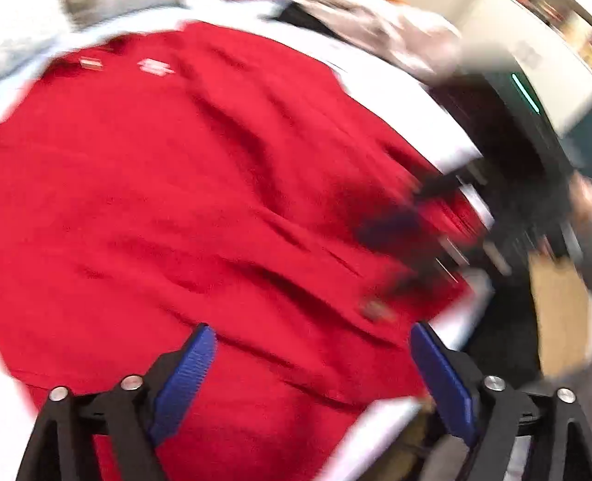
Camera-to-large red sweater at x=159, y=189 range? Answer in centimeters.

Estimated at 22.9 centimetres.

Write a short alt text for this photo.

Two dark grippers over a crumpled red cloth on a white surface.

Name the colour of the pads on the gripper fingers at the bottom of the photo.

Blue

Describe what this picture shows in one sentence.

A red piece of fabric, which looks like a garment, is spread over a white surface, with gripper fingers at the bottom edge and another dark gripper blurred on the right.

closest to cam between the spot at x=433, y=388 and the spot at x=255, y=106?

The spot at x=433, y=388 sits closer.

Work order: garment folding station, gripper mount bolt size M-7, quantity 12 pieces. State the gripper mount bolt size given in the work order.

The gripper mount bolt size is M-7.

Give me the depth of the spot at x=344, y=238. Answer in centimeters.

Close to 25.2 centimetres.

